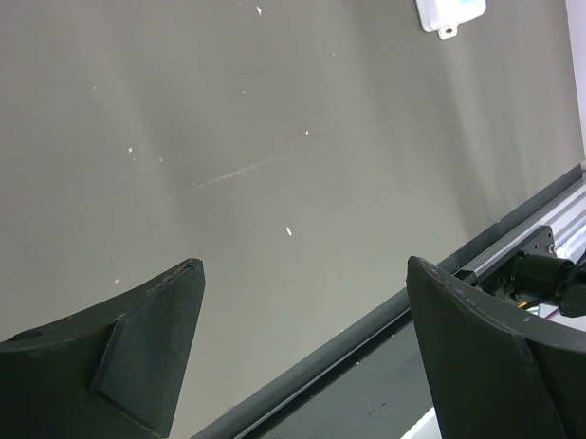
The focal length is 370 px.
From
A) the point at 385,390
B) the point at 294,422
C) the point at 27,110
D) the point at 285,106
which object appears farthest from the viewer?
the point at 385,390

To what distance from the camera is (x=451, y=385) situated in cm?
10.0

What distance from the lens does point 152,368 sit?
4.03 inches

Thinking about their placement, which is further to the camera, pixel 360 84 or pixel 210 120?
pixel 360 84

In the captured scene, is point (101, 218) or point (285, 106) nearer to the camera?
point (101, 218)

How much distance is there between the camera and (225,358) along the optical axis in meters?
0.310

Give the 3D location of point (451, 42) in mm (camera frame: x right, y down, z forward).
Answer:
(185, -207, 424)

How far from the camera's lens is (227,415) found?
319 mm

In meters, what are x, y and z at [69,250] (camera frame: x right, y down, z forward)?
(-0.150, 0.021, 0.250)

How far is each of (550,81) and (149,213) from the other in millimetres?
590

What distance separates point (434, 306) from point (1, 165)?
0.848 feet

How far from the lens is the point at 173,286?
0.389ft

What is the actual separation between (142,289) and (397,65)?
36.4 centimetres

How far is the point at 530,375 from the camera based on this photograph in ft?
0.210

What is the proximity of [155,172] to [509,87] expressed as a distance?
0.468m

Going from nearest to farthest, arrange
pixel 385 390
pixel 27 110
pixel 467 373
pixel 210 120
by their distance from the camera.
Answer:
pixel 467 373 < pixel 27 110 < pixel 210 120 < pixel 385 390

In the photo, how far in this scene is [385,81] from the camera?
0.377 meters

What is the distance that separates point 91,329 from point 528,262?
529 millimetres

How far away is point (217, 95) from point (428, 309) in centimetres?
23.9

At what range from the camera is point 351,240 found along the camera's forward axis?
14.52 inches

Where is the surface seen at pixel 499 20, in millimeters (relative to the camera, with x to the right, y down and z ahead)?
(266, -256, 465)

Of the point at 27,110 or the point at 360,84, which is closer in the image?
the point at 27,110

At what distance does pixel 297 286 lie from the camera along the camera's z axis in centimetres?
34.1
